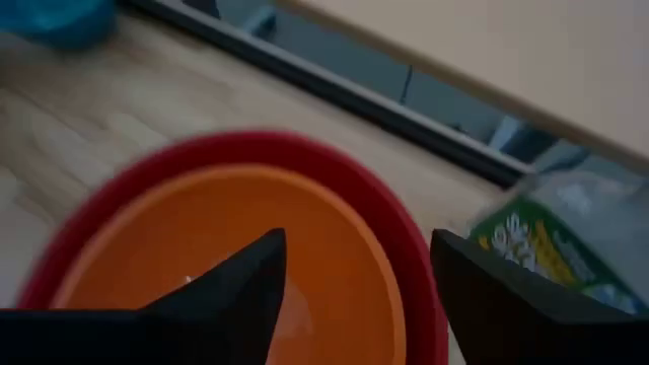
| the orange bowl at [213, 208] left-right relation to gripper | left |
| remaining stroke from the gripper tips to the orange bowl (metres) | 0.139 |
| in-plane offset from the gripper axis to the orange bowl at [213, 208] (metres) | left 0.100 / down 0.052 |
